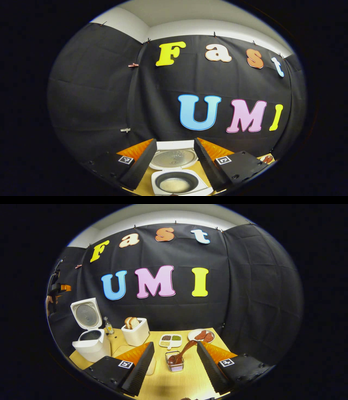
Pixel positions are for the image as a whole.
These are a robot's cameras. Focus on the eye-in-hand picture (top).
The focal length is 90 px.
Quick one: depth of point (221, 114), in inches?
About 22 inches

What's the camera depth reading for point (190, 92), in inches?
About 25 inches

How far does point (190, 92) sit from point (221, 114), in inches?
About 12 inches

